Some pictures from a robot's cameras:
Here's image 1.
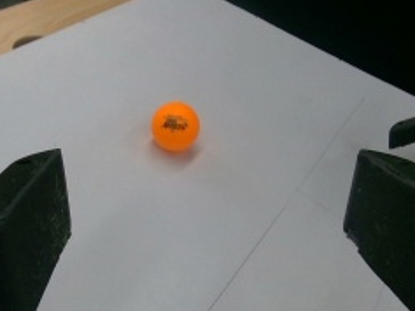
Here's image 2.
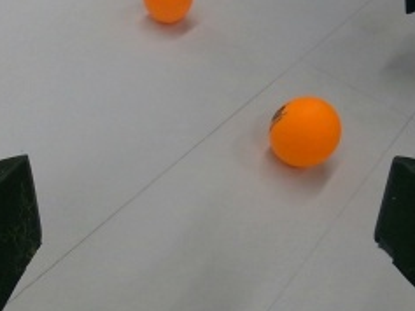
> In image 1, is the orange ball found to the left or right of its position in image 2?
left
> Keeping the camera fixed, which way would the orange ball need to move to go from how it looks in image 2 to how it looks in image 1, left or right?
left
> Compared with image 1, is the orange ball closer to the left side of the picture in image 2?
no
